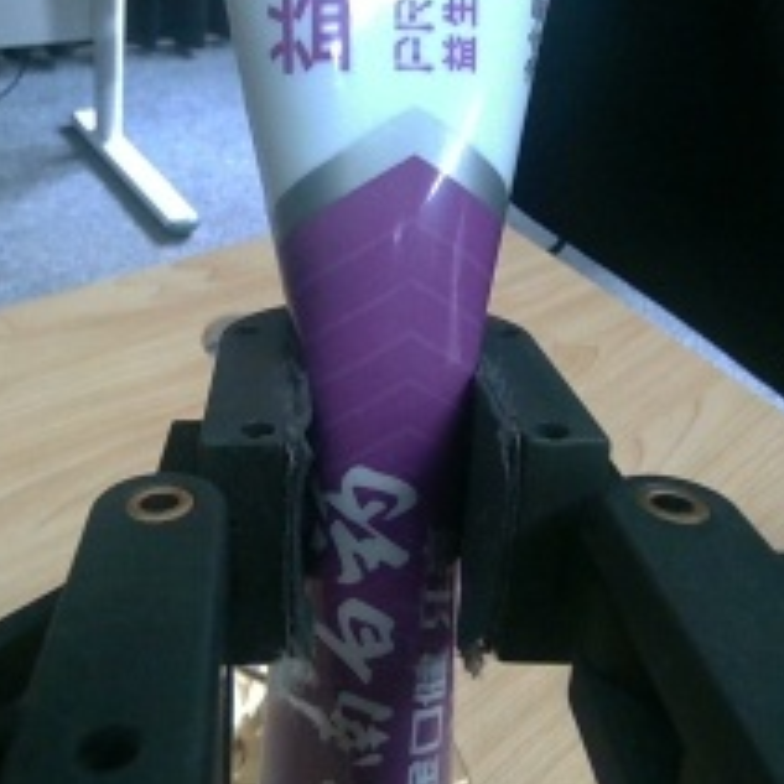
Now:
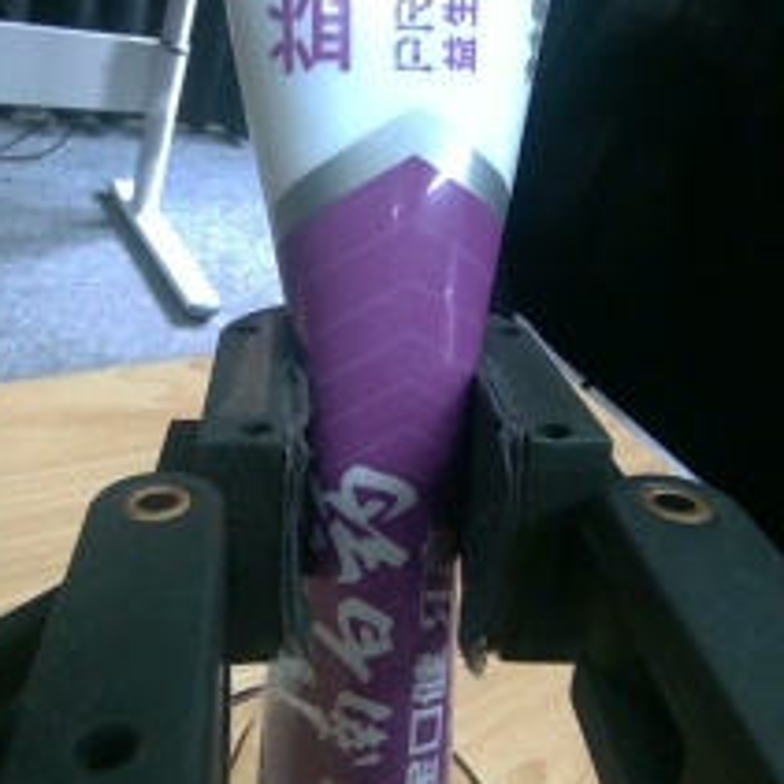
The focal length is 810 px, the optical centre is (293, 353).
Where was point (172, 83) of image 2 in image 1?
[115, 4]
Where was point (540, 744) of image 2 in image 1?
hidden
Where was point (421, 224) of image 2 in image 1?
moved
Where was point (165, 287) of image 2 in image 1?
[143, 210]
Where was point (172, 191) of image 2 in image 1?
[134, 113]
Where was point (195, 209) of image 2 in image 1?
[159, 129]
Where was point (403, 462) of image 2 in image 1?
moved
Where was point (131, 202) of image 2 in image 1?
[96, 131]
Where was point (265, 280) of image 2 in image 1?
[239, 188]
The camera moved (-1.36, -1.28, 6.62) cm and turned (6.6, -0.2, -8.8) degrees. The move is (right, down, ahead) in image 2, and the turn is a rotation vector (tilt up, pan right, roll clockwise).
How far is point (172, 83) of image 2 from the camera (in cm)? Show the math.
Match in image 1: (115, 4)
Lens distortion: small
With the camera's turn undone = (115, 4) rotated by (-6.6, 0.2, 8.8) degrees = (172, 88)
Parallax in y = 88 - 83 = 5 px, too small to triangulate
Estimated depth: about 165.2 cm
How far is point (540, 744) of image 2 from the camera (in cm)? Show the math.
Match in image 1: hidden, so can't triangulate
Estimated depth: about 30.0 cm
